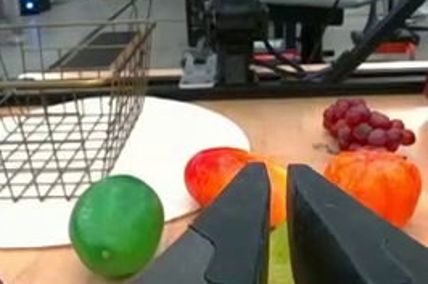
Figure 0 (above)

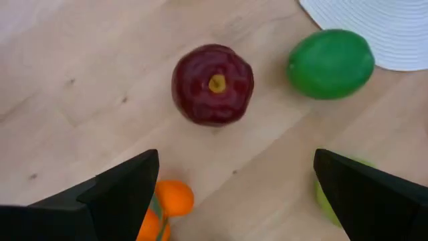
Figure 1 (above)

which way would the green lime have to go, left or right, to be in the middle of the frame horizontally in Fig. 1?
left
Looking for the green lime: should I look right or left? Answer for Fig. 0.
left
